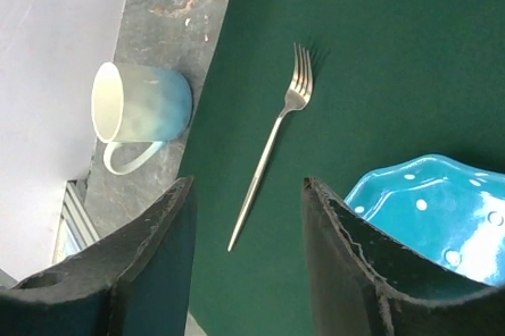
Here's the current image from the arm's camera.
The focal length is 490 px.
[request] Would cropping away the right half of this picture keep the mug in view? Format: JSON
[reply] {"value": "yes"}
[request] Which side of centre, left or right, is the only one the mug is absent from? Format: JSON
[reply] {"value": "right"}
